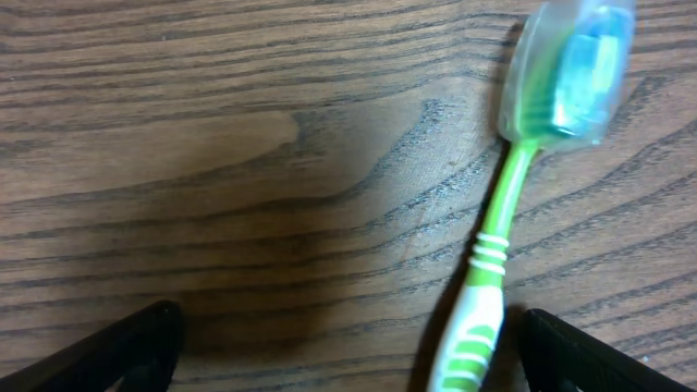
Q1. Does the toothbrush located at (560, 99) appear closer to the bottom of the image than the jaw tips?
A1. no

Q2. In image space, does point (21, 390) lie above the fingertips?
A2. no

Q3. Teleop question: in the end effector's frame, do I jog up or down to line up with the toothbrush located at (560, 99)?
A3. up

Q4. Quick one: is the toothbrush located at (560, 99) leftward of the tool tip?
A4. no

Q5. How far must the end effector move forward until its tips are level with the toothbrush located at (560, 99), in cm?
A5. approximately 1.8 centimetres

